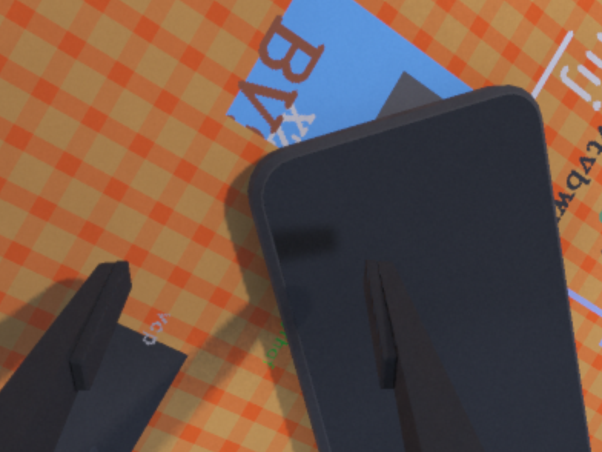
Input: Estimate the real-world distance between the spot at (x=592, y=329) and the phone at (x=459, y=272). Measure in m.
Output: Somewhere around 0.052 meters.
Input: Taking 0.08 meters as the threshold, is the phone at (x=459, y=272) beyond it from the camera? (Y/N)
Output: Y
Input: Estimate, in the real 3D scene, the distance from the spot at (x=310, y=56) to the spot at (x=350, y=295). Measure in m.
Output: Around 0.053 meters, point to point.
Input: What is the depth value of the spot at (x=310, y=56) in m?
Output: 0.138 meters, roughly.
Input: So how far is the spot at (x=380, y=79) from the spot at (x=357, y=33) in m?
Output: It comes to 0.011 meters.
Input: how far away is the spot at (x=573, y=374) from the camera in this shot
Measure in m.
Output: It's 0.165 meters away.
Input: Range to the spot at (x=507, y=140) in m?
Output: Close to 0.146 meters.
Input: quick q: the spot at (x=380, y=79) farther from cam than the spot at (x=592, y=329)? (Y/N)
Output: N
